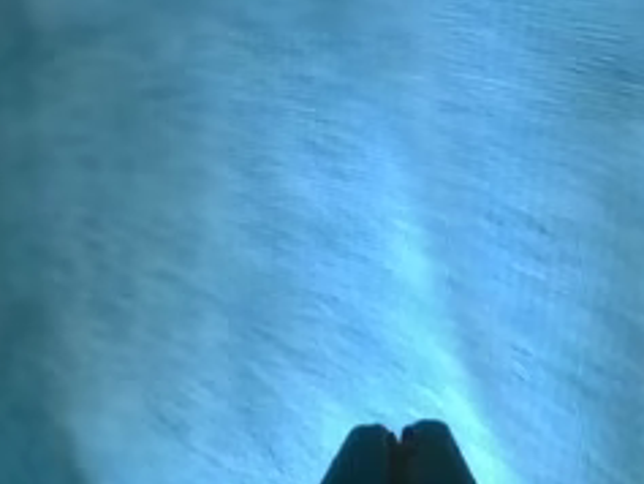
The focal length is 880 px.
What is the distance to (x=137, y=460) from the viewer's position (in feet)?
0.635

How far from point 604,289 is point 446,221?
0.029m

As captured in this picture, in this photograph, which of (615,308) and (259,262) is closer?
(615,308)

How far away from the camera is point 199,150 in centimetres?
17.0

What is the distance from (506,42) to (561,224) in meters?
0.031

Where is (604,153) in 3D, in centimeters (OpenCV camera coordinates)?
(4.5, -1.4, 13.7)

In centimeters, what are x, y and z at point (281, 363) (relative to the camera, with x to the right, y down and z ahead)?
(-0.7, 2.3, 17.3)

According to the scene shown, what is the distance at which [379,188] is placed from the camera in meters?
0.155

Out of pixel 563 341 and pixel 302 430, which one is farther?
pixel 302 430

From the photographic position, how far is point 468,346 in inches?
6.12

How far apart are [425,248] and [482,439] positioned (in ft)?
0.117

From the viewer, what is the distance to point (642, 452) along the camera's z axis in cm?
14.6

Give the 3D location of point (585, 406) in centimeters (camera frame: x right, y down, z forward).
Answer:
(4.5, 2.8, 14.9)

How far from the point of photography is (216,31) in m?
0.161

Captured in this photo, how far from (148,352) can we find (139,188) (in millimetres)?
34

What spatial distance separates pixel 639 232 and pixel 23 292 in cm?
12.6

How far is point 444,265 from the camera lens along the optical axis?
154 mm

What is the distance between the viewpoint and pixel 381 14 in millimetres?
147

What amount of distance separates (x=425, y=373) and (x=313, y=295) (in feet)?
0.082

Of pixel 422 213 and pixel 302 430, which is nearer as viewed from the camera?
pixel 422 213

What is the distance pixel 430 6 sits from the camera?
14.3 cm
